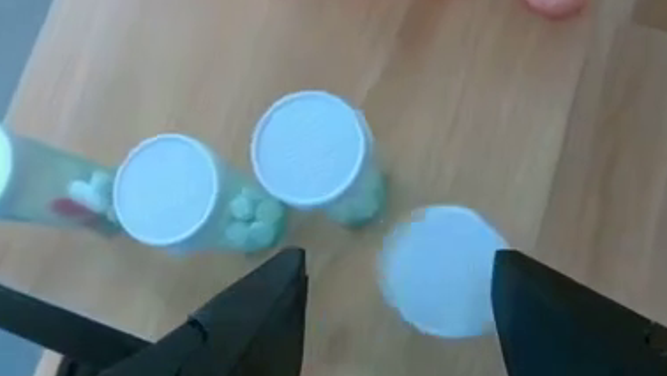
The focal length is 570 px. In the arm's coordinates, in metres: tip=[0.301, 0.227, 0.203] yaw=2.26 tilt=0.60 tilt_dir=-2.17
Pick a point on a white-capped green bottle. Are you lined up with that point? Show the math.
White-capped green bottle: pixel (440, 270)
Where the gripper would land if lowered vertically: (416, 279)
Offset right in the picture ≈ 0.005 m
Offset up in the picture ≈ 0.002 m
Picture right, in the arm's axes = (cos(yaw), sin(yaw)) = (cos(2.26), sin(2.26)) = (-0.636, 0.772)
Picture up, in the arm's axes = (-sin(yaw), cos(yaw)) = (-0.772, -0.636)
Move = offset right × picture right + offset up × picture up = 0.005 × (-0.636, 0.772) + 0.002 × (-0.772, -0.636) = (-0.005, 0.003) m
Goal = tip + move = (0.301, 0.227) + (-0.005, 0.003) = (0.296, 0.230) m
Length of the move = √((-0.005)² + 0.003²) = 0.006 m
Lined up (within 0.02 m)? 0.006 < 0.02, so yes
